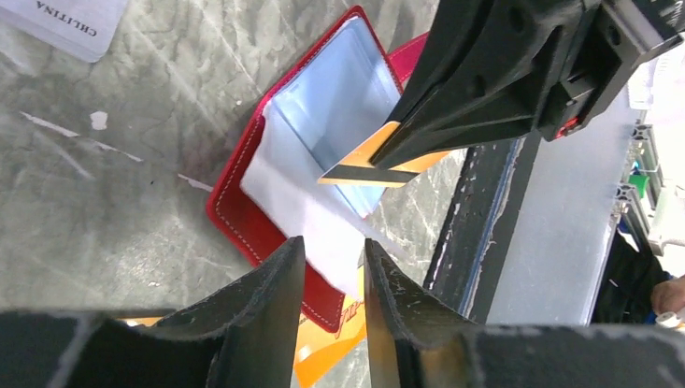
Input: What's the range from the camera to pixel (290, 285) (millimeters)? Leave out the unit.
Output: 116
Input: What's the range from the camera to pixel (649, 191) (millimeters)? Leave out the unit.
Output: 854
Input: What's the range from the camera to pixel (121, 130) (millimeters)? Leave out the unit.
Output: 163
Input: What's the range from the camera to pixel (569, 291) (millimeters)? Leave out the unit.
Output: 597
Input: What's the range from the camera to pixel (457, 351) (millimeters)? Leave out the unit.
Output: 37
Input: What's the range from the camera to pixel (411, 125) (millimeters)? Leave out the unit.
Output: 183
